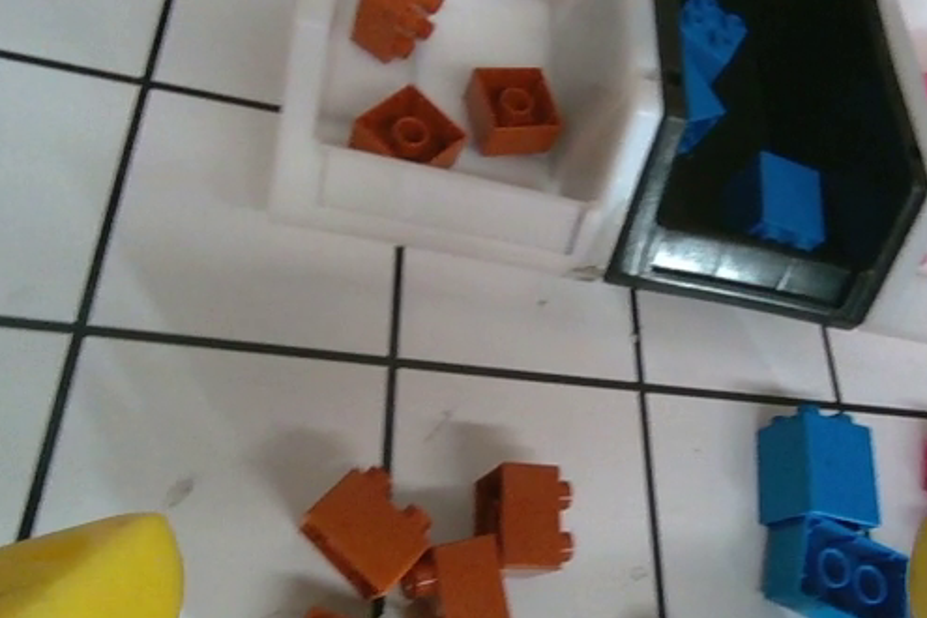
<question>Reading this photo right to left, which comes first, the blue brick at 817,469 or the orange-brown lego at 375,540?
A) the blue brick
B) the orange-brown lego</question>
<answer>A</answer>
<question>Cutting the print down the middle and keeping only the right piece, would you still have most of the blue four-stud lego at 774,197?
A) yes
B) no</question>
<answer>A</answer>
<question>Does moving the blue four-stud lego at 774,197 a short way to the right in the image take it farther from the orange-brown lego at 375,540?
A) yes
B) no</question>
<answer>A</answer>
<question>If the image were displayed upside down on a monitor, which of the orange-brown lego at 375,540 or the blue four-stud lego at 774,197 would a viewer see further down the screen?
A) the orange-brown lego
B) the blue four-stud lego</question>
<answer>B</answer>
